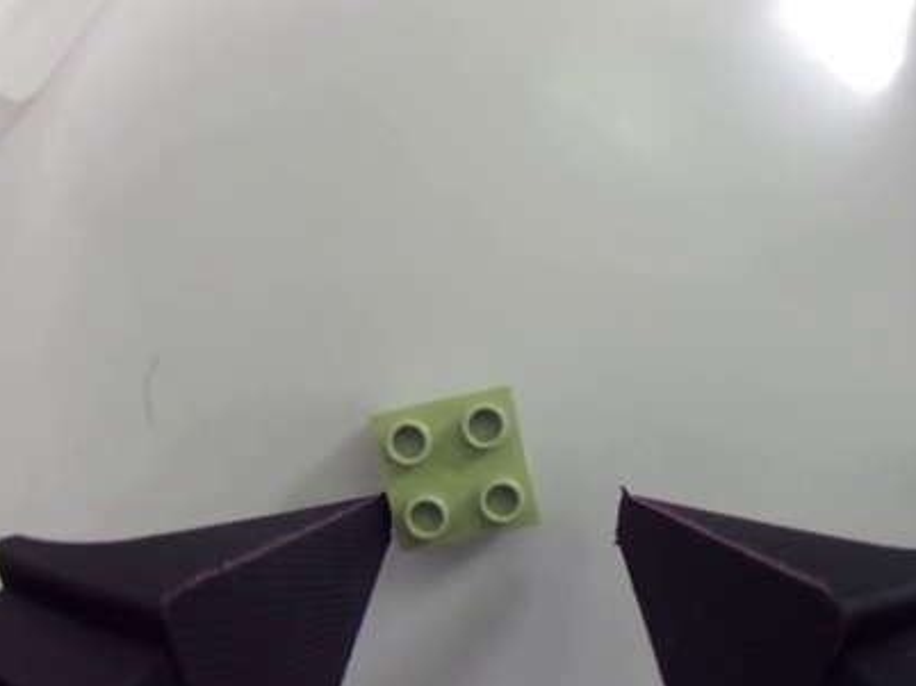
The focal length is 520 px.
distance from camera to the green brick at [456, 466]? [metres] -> 0.112 metres.
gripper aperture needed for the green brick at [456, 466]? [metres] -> 0.032 metres.
